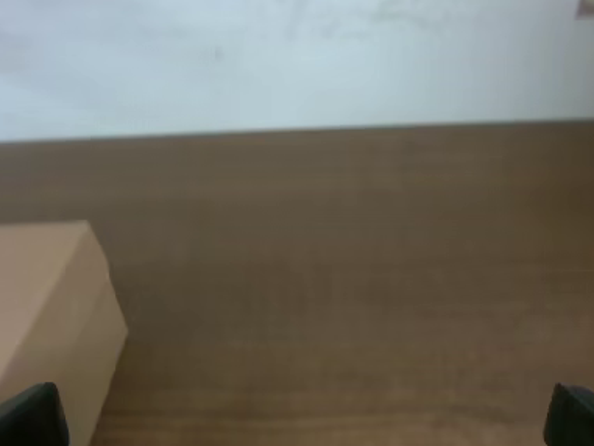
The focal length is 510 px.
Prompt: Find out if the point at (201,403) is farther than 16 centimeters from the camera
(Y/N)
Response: Y

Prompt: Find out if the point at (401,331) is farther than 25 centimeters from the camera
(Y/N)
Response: Y

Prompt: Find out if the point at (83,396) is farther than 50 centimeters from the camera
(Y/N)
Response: N

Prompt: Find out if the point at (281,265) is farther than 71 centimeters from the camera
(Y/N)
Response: N

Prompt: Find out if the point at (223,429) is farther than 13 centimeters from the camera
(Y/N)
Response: Y

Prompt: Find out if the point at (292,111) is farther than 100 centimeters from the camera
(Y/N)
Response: N

